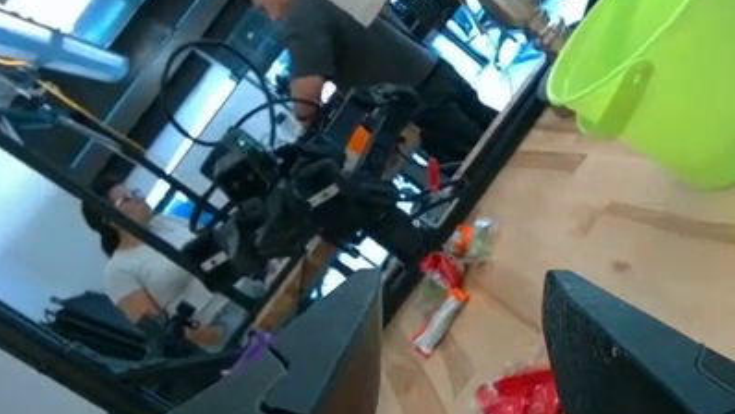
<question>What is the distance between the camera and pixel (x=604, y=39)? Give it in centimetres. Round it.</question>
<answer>42 centimetres</answer>
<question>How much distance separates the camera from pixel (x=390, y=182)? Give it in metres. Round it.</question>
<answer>0.79 metres</answer>
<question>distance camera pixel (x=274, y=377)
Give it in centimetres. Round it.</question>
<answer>7 centimetres</answer>
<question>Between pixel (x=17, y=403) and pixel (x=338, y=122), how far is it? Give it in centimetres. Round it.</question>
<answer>363 centimetres</answer>
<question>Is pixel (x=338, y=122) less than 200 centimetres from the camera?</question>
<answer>Yep</answer>
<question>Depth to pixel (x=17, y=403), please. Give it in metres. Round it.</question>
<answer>3.62 metres</answer>
